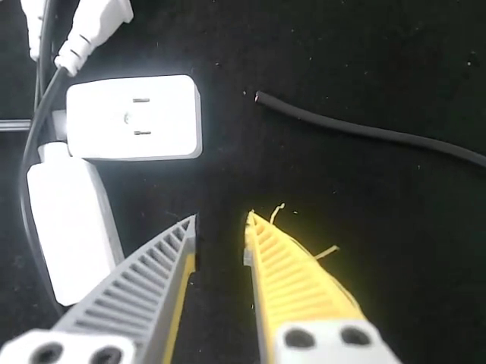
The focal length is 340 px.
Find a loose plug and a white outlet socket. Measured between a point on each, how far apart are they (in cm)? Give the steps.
Loose plug: pixel (92, 31), depth: about 13.3 cm
White outlet socket: pixel (134, 117), depth: about 13.0 cm
Gap in the image plane: about 3.7 cm
Depth gap = 13.3 - 13.0 = 0.3 cm
Distance = sqrt(gap in the image plane^2 + depth gap^2) = sqrt(3.7^2 + 0.3^2) = 3.7 cm
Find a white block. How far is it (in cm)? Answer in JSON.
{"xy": [73, 223], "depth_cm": 11.9}
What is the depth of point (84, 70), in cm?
14.7
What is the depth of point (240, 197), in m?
0.151
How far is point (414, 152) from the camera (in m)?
0.156
